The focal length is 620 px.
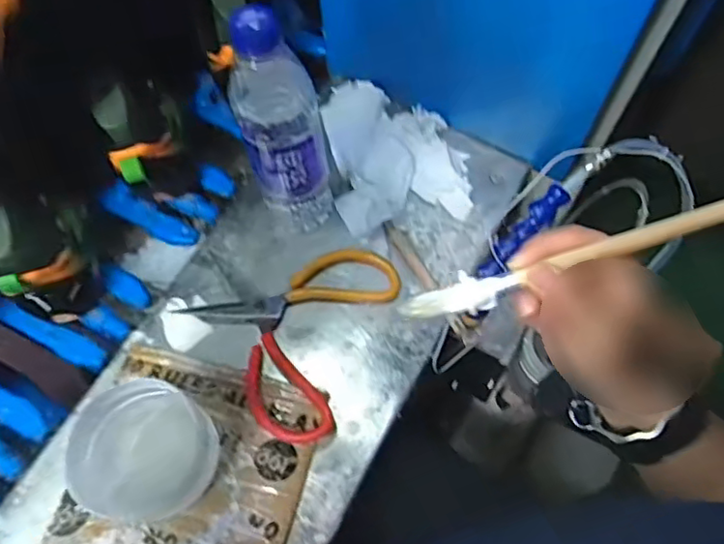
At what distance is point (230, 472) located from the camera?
506 millimetres

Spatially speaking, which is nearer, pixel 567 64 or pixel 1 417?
pixel 567 64

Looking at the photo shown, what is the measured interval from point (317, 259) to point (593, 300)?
1.053 ft

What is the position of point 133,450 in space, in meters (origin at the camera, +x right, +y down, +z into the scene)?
(-0.166, 0.131, 0.469)

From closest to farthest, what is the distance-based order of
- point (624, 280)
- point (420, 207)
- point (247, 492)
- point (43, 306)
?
point (624, 280) → point (247, 492) → point (43, 306) → point (420, 207)

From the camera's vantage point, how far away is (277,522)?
491mm

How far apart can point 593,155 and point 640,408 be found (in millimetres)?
221

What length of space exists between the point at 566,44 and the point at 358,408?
0.352 metres

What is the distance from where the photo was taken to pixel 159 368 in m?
0.543

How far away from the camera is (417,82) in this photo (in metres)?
0.648

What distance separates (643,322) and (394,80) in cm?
42.8

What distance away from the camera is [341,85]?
685 mm

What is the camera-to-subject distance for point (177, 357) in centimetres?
54.2

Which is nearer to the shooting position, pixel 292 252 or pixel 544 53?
pixel 544 53

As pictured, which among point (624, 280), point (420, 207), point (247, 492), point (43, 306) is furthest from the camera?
point (420, 207)

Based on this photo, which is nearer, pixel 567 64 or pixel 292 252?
pixel 567 64

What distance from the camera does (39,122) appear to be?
0.561m

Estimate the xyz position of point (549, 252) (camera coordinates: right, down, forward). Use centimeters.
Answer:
(9.9, -1.0, 32.1)

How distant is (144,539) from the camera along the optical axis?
19.17 inches

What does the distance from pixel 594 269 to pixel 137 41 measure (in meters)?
0.474

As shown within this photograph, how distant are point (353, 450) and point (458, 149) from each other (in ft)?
1.071

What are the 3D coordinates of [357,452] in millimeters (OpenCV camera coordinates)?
(-4, 151, 523)

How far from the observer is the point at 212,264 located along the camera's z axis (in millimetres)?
597
